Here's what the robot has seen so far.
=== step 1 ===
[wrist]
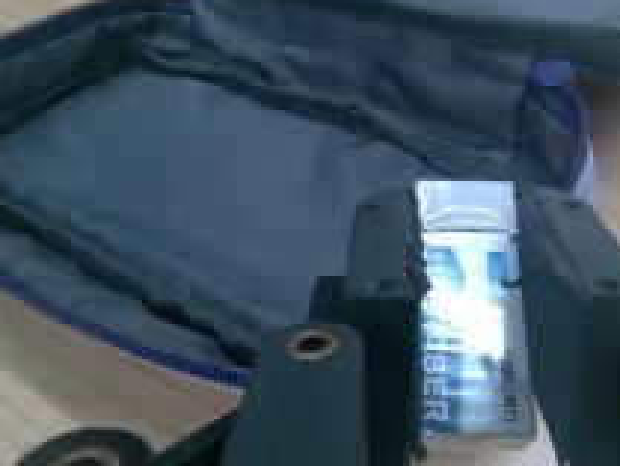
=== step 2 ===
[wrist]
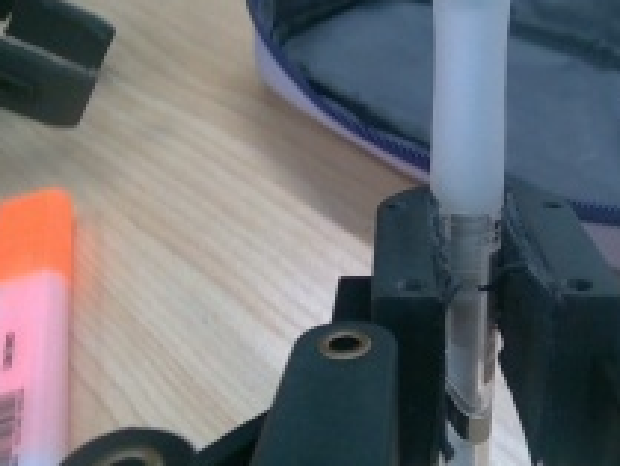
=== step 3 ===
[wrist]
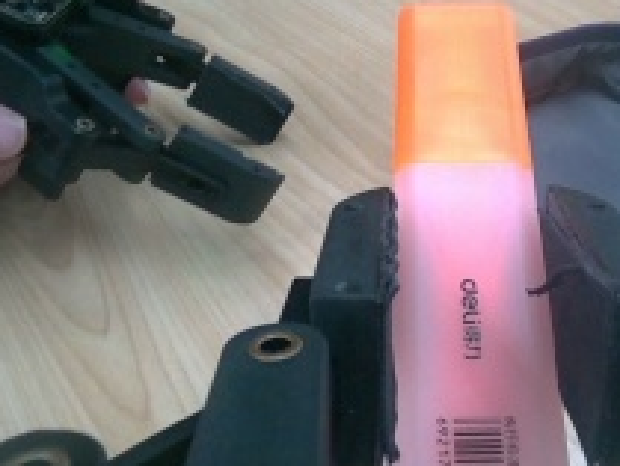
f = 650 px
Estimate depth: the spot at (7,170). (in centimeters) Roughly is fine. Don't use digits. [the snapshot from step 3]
Twenty-six centimetres.
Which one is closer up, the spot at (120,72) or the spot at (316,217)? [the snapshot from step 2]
The spot at (316,217).
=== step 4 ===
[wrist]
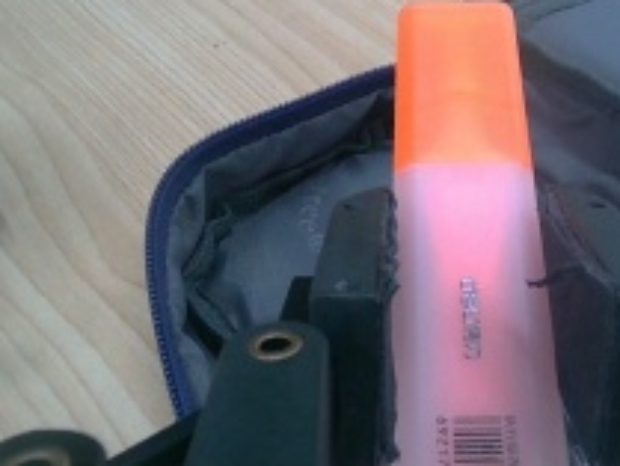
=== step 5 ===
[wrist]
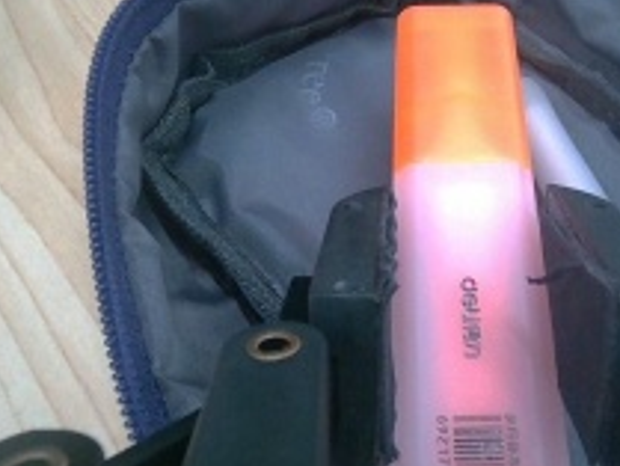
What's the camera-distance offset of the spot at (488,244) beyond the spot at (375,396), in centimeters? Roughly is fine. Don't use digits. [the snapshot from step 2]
Three centimetres.
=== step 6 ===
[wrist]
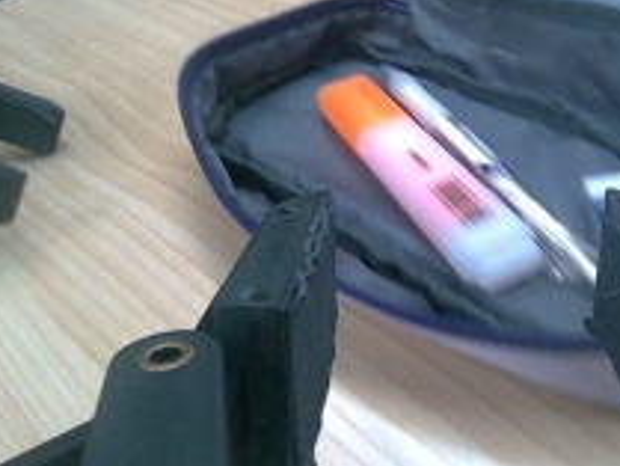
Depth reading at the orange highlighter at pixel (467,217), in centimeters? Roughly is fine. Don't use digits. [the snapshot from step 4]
Ten centimetres.
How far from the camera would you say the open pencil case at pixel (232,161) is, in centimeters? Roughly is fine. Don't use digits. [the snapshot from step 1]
Twenty-four centimetres.
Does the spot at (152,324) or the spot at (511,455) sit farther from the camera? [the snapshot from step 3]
The spot at (152,324).
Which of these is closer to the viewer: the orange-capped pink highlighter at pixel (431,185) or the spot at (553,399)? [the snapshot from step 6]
The spot at (553,399).
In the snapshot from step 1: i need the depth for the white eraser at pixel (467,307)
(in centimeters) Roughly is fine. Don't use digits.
Nine centimetres.
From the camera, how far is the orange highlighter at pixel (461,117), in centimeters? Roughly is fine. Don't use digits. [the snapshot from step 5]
Eleven centimetres.
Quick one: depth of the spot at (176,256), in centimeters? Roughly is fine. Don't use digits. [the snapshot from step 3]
Twenty-six centimetres.
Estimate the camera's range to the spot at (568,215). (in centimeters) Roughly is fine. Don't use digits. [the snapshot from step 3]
Nine centimetres.
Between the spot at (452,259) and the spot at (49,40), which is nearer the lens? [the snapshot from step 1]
The spot at (452,259).
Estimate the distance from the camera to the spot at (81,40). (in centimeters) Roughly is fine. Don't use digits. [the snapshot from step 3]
Twenty-five centimetres.
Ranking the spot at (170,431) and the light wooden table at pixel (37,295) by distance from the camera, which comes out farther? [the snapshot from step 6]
The light wooden table at pixel (37,295).
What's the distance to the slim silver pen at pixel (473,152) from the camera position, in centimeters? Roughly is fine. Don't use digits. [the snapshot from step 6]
Twenty-three centimetres.
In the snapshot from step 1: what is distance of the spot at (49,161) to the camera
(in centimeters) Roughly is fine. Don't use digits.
Twenty-five centimetres.
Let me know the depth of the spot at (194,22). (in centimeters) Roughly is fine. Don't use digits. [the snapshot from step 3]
Thirty-eight centimetres.
